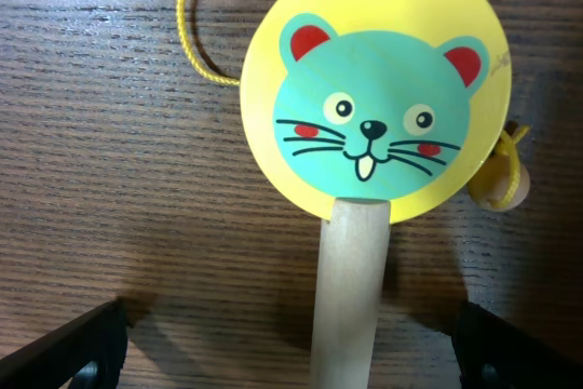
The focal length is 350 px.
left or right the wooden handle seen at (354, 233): Right.
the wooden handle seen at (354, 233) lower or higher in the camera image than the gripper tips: Higher.
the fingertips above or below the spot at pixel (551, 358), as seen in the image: Above.
